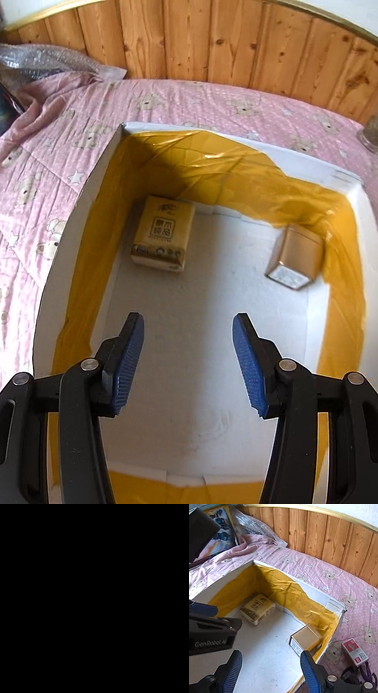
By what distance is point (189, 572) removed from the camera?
0.480 metres

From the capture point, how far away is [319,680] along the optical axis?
0.070 m

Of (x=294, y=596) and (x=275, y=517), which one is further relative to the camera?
(x=275, y=517)

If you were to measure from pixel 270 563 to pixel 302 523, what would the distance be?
23.7 centimetres

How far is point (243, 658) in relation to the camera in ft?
0.809

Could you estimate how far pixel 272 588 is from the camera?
1.004 feet

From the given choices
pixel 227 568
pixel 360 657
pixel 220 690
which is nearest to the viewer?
pixel 220 690

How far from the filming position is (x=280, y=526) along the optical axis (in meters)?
0.579

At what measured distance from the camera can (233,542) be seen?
56.6cm

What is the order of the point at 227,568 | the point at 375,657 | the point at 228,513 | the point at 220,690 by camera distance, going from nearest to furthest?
the point at 220,690 < the point at 375,657 < the point at 227,568 < the point at 228,513

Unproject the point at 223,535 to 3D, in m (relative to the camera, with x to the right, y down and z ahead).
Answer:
(-0.284, -0.328, 0.547)

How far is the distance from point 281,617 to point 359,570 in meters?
0.388

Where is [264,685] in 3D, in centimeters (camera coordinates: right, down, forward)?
(-3.4, 16.8, 21.0)

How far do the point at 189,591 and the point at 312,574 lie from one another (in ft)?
1.534

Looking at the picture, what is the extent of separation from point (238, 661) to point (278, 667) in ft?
0.558

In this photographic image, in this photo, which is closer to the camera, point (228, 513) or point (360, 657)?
point (360, 657)

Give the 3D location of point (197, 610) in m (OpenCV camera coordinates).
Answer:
(-0.118, 0.013, 0.153)

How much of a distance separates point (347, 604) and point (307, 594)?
0.636ft

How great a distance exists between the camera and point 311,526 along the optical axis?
489 millimetres

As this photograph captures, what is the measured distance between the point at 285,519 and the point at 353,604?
0.468m

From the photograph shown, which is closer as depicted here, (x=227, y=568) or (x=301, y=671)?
(x=301, y=671)

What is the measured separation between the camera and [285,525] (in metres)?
0.558

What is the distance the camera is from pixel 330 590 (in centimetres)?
41.0
